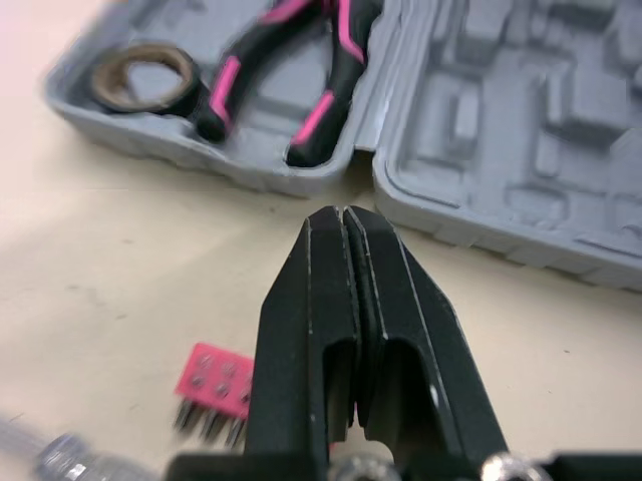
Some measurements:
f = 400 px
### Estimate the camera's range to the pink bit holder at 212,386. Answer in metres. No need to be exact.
Close to 0.12 m.

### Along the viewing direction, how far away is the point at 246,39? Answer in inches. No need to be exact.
I'd estimate 7 in.

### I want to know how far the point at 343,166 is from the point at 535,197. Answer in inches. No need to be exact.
Around 3 in.

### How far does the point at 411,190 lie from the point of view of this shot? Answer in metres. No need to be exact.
I'd say 0.14 m.

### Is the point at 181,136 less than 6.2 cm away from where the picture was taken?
no

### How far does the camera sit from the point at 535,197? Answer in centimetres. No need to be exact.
Somewhere near 15 cm.

